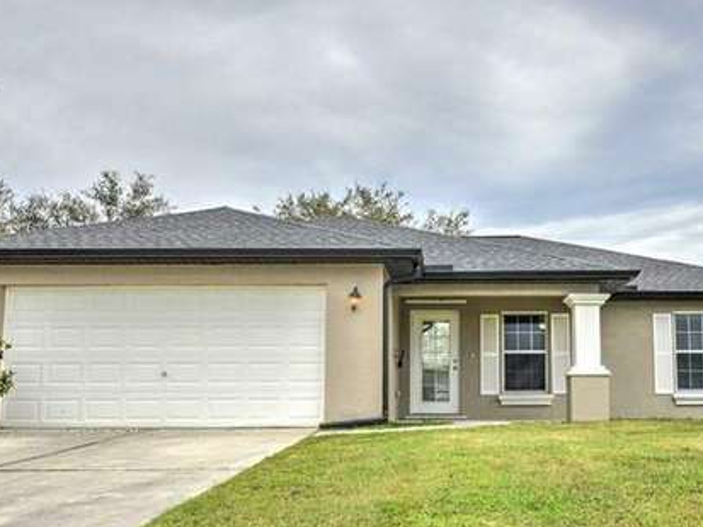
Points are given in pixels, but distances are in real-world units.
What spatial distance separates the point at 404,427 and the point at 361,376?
1.00 metres

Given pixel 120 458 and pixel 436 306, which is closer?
pixel 120 458

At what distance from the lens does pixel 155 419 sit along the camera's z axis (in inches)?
413

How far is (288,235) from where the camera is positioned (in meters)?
11.5

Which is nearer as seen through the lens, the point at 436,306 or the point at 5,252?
the point at 5,252

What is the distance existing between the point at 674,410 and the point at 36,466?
409 inches

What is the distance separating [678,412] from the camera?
12196 millimetres

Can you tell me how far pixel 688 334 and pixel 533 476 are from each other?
9240 millimetres

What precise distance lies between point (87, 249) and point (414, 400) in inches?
237

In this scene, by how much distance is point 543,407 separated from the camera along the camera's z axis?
41.1 feet

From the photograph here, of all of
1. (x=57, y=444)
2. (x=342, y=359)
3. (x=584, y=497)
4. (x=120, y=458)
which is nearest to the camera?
(x=584, y=497)

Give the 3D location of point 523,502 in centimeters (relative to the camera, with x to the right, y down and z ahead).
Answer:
(109, 151, 425)

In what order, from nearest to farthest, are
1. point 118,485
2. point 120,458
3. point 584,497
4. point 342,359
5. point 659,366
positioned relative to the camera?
point 584,497 → point 118,485 → point 120,458 → point 342,359 → point 659,366

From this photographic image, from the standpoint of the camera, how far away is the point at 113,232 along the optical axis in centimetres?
1213

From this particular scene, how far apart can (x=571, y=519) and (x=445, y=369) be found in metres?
9.23

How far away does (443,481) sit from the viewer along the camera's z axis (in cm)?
495

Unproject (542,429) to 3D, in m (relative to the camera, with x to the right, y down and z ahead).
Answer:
(2.41, 2.10, 8.51)

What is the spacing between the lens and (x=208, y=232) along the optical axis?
11813 mm

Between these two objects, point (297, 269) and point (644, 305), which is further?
point (644, 305)

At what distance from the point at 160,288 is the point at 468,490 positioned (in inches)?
288

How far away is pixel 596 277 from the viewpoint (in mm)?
11354

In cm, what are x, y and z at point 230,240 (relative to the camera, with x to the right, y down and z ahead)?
(-177, -31, 1109)

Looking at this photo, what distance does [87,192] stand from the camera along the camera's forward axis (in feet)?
98.3
